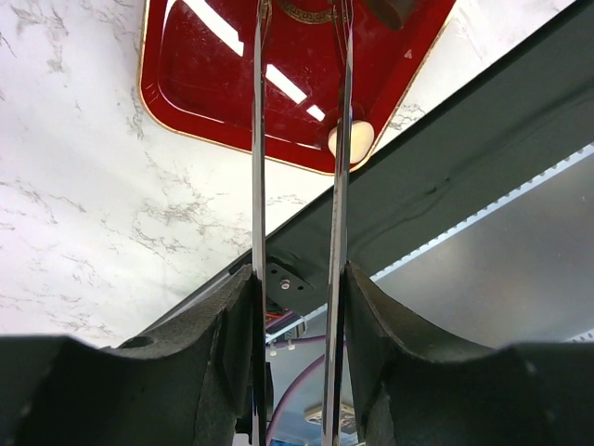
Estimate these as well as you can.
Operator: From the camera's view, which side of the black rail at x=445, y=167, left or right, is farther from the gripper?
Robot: right
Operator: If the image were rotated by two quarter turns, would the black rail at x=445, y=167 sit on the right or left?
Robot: left
